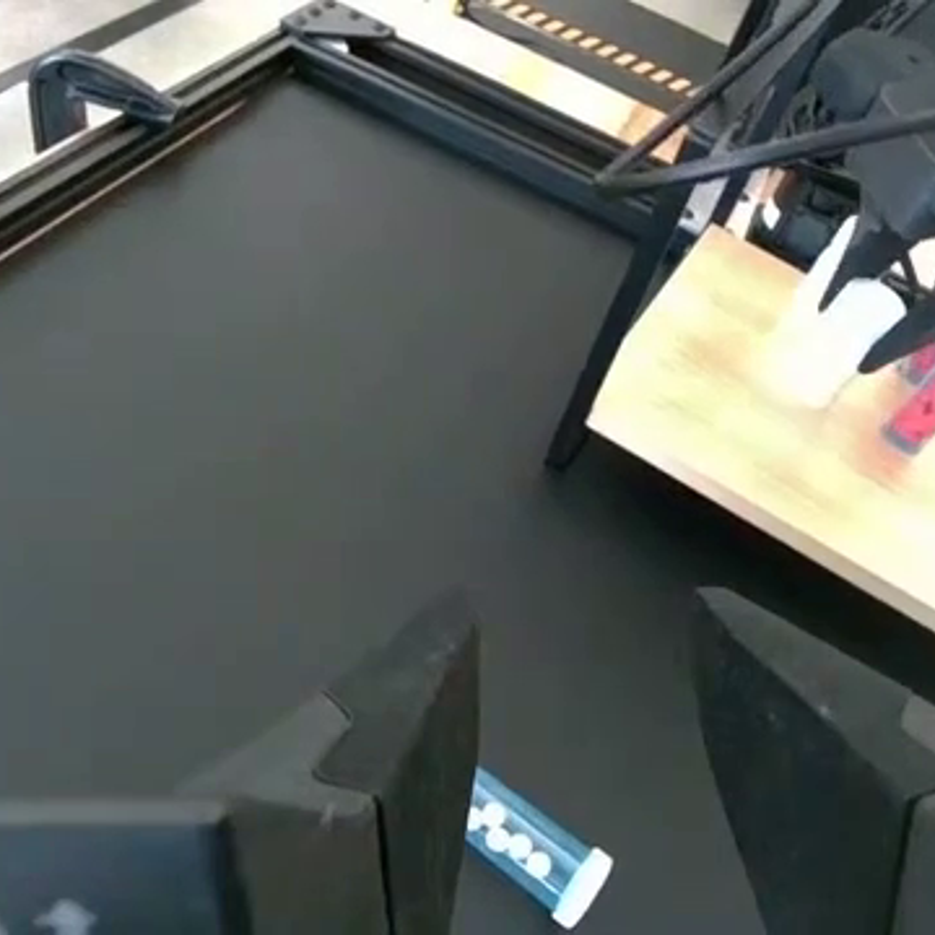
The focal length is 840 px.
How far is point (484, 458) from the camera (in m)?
0.408
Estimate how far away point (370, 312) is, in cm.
44.7
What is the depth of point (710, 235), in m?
0.497
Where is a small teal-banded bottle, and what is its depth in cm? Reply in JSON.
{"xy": [554, 868], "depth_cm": 28.2}
